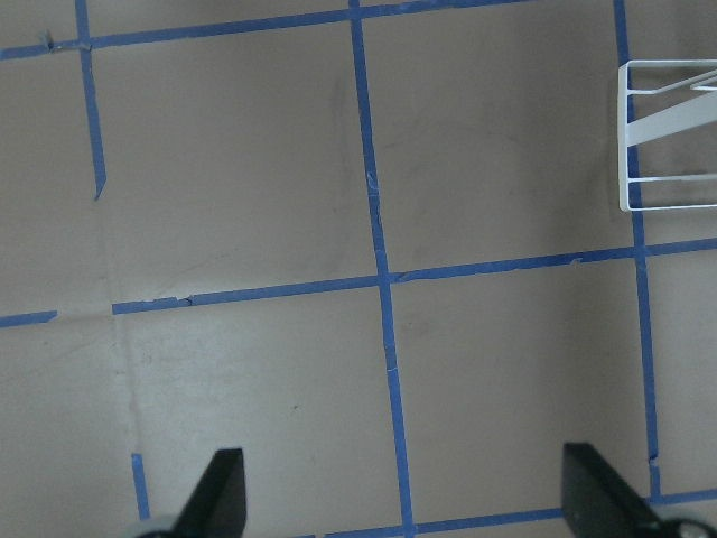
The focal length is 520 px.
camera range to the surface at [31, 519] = 49 centimetres
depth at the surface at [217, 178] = 47 centimetres
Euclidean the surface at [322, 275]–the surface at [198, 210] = 13 centimetres
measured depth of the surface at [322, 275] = 48 centimetres
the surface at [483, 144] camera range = 47 centimetres
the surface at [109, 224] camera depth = 47 centimetres
